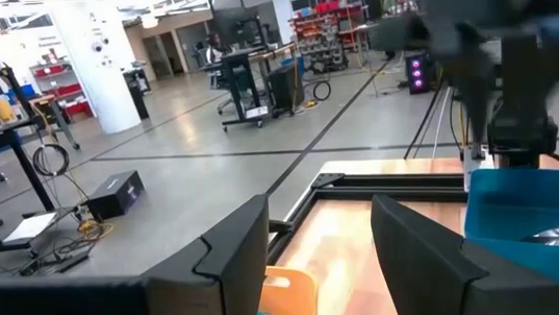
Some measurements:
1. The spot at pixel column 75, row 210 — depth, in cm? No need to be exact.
Around 309 centimetres
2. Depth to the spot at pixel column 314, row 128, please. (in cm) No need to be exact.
Around 376 centimetres
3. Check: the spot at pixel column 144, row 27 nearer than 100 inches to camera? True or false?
False
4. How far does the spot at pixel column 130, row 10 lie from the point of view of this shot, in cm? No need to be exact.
Around 553 centimetres
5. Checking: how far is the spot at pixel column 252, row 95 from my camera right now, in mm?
Around 4606 millimetres
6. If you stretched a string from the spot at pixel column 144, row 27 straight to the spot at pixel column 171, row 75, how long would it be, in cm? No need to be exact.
Around 97 centimetres
